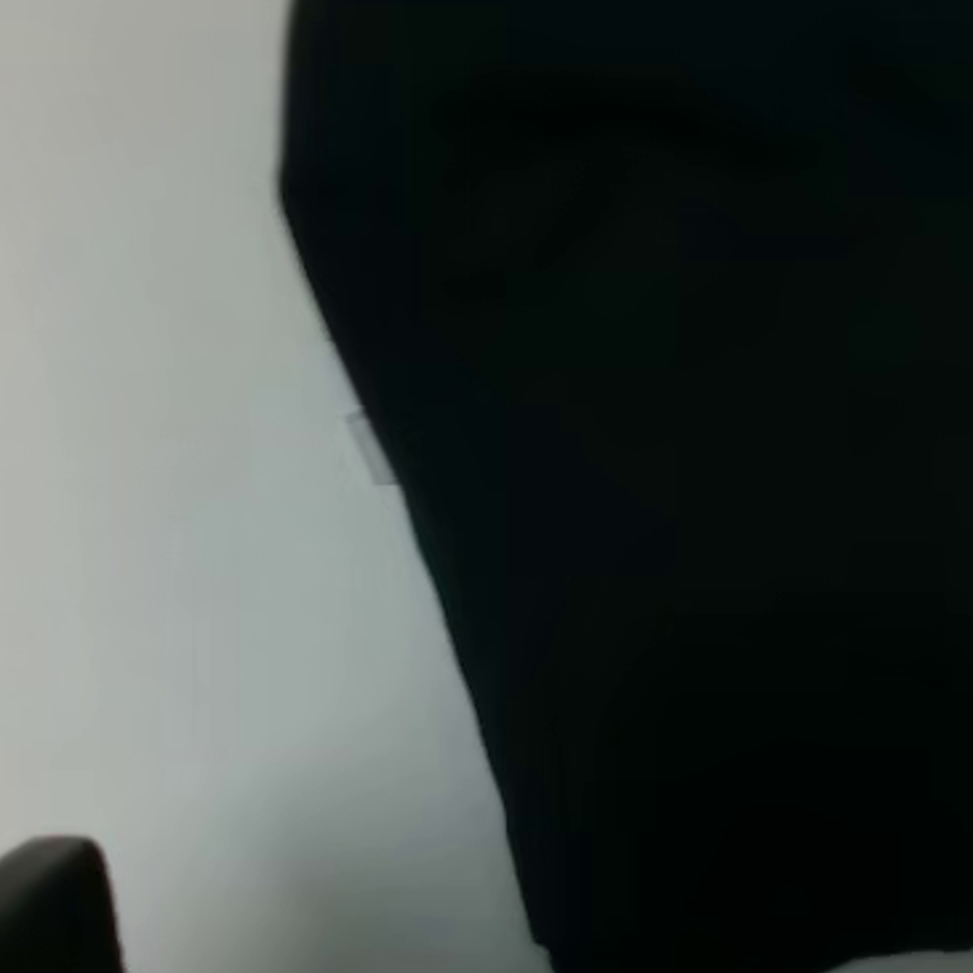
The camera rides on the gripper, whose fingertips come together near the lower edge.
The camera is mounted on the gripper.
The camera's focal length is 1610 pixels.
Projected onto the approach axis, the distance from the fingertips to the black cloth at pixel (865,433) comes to 16.6 cm.
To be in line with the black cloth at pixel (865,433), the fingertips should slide 2.8 cm right.
